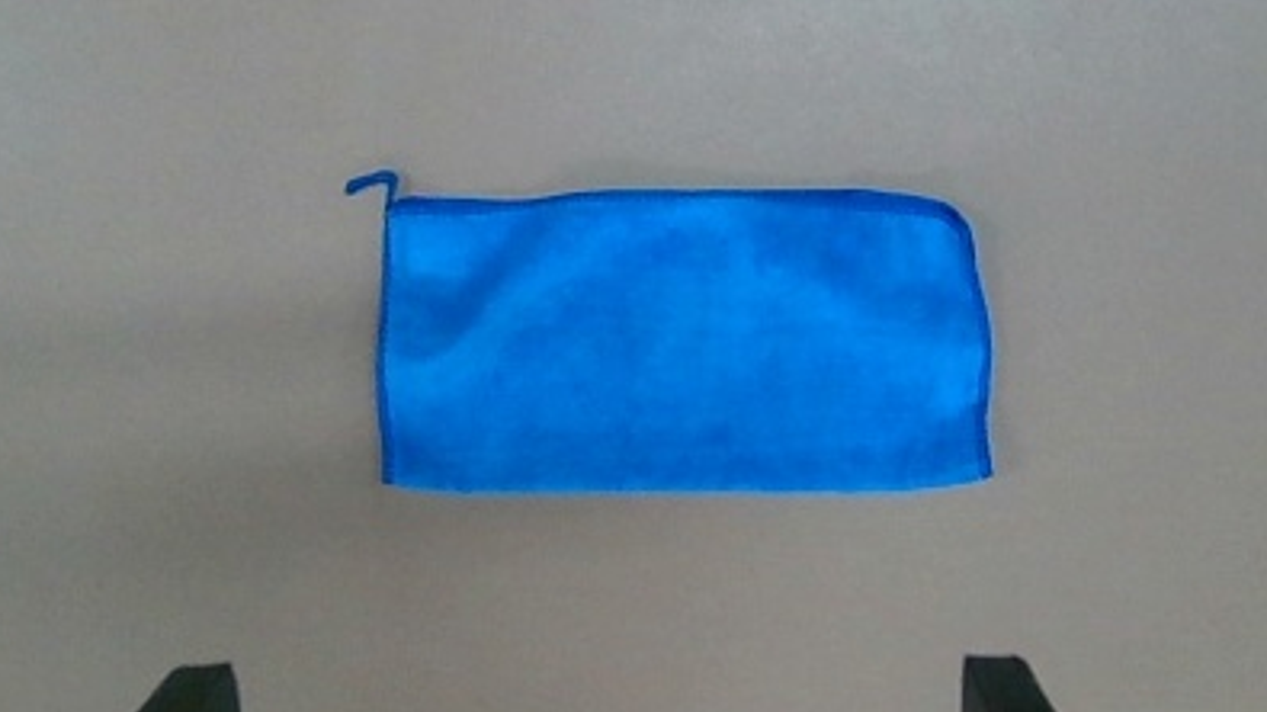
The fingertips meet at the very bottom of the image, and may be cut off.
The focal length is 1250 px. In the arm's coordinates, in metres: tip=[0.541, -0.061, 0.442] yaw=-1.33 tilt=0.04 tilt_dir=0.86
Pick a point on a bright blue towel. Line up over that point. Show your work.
Bright blue towel: at (601, 338)
Going straight down, the gripper lands at: (674, 276)
Error right in the picture: about -0.036 m
Error up in the picture: about -0.029 m
Picture right, in the arm's axes = (cos(yaw), sin(yaw)) = (cos(-1.33), sin(-1.33)) = (0.238, -0.971)
Picture up, in the arm's axes = (-sin(yaw), cos(yaw)) = (0.971, 0.238)
Move = error right * picture right + error up * picture up = -0.036 * (0.238, -0.971) + (-0.029) * (0.971, 0.238) = (-0.037, 0.028) m
Target = tip + move = (0.541, -0.061) + (-0.037, 0.028) = (0.504, -0.033) m
Length of the move = sqrt((-0.037)^2 + 0.028^2) = 0.046 m
Lined up already (within 0.02 m)? 0.046 >= 0.02, so no
